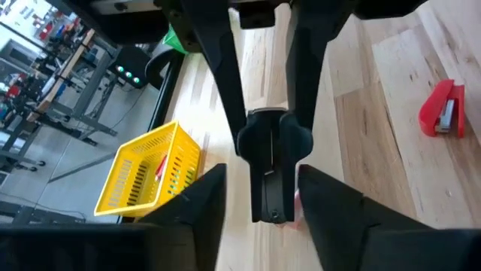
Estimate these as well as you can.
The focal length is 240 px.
(1) What vertical offset, in the gripper frame, lies between the red stapler and the gripper's approach axis? Round it.
Solution: up by 2 cm
(2) how much further forward from fingertips to the red stapler
Round it.
Solution: 7 cm
(3) How big is the gap between the gripper tips and the yellow basket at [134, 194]? Round it.
Solution: 34 cm
